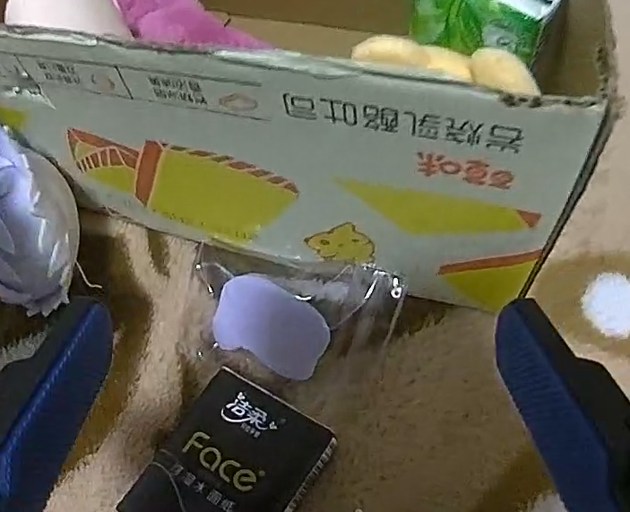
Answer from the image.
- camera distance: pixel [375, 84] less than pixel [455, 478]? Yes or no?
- yes
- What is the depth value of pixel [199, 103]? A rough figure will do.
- 134 millimetres
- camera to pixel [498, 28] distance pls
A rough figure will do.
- 168 millimetres
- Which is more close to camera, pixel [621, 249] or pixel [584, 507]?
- pixel [584, 507]
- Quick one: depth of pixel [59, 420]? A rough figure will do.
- 84 millimetres
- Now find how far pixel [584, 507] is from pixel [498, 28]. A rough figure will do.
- 152 millimetres
